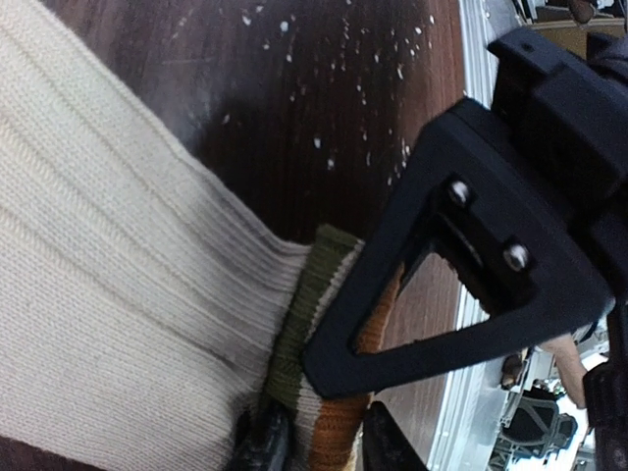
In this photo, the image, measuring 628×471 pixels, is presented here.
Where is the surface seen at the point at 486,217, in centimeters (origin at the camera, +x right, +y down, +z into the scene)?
(3.9, -0.7, 7.3)

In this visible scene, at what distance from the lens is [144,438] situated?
0.214 ft

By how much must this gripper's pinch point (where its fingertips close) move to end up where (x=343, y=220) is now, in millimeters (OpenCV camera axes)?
(7, -62, 26)

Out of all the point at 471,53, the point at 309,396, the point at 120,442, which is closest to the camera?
the point at 120,442

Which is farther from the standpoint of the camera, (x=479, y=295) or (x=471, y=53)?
(x=471, y=53)

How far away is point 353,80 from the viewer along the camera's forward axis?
118mm

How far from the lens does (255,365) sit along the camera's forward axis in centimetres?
9.2

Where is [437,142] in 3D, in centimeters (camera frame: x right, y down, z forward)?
(2.9, -2.6, 7.7)

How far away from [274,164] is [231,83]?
0.086 feet

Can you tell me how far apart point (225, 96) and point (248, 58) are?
15 millimetres

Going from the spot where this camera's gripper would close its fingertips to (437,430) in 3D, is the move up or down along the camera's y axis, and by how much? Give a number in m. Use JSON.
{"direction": "down", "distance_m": 0.105}

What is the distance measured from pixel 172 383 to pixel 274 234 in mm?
50

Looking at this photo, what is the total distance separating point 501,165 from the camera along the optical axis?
70 millimetres

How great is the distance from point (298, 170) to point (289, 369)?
0.060 meters

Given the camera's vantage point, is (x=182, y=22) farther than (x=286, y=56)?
No

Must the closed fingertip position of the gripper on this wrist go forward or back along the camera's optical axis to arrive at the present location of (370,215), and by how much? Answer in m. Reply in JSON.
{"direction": "forward", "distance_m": 0.039}

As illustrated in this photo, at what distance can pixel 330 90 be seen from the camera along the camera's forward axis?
108 mm

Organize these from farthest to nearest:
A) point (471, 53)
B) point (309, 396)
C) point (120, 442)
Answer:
point (471, 53), point (309, 396), point (120, 442)

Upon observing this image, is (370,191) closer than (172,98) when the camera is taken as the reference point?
No

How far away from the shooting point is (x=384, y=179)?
0.453ft

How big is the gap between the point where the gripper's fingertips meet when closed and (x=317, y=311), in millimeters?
34

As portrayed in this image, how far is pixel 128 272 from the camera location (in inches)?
2.42

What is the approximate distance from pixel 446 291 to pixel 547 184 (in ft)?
0.509

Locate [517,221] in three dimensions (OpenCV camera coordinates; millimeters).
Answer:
(45, -6, 67)

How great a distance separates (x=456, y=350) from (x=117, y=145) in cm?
8.8

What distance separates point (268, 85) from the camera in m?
0.088

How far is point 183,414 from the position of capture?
7.4 centimetres
